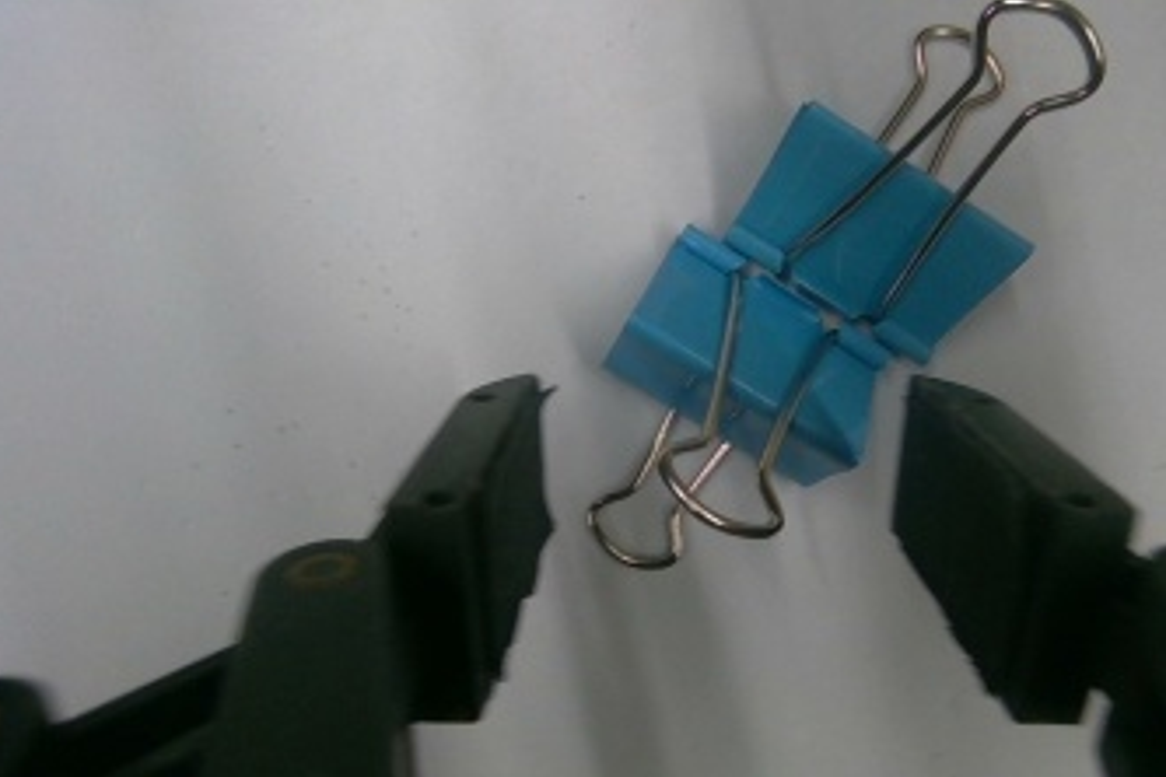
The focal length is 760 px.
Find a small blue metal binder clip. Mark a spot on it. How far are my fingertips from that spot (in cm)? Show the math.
Where the fingertips would meet: at (720, 460), depth ≈ 11.2 cm
Small blue metal binder clip: at (859, 257), depth ≈ 12.7 cm
Ahead = object depth - fingertip depth = 12.7 - 11.2 = 1.5 cm
Right of the fingertips ≈ 2.4 cm
Down from the fingertips ≈ -3.3 cm
Total distance = √(ahead² + right² + down²) = √(1.5² + 2.4² + (-3.3)²) = 4.3 cm
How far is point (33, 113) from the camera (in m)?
0.12
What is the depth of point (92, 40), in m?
0.13
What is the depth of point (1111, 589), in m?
0.07
